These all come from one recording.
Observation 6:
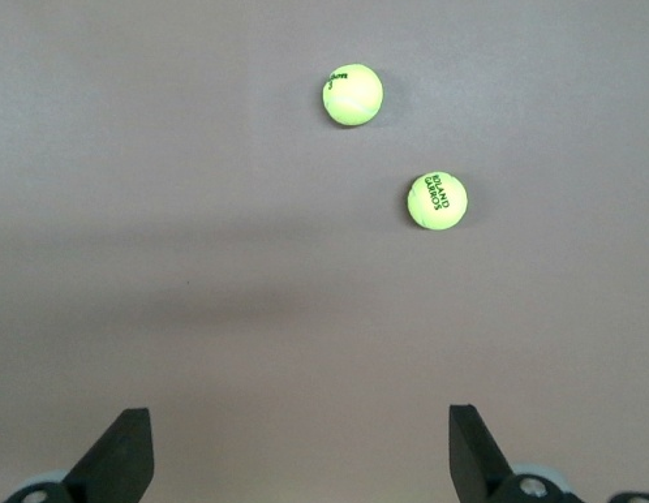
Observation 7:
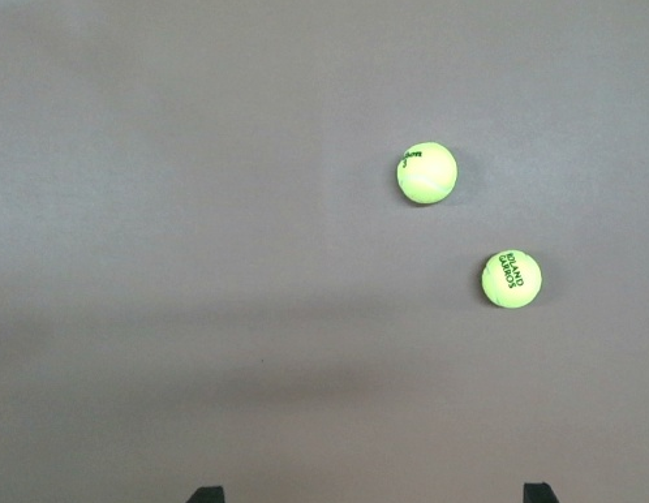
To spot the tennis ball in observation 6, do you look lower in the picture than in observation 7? no
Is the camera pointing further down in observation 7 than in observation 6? no
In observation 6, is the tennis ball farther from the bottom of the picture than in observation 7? yes
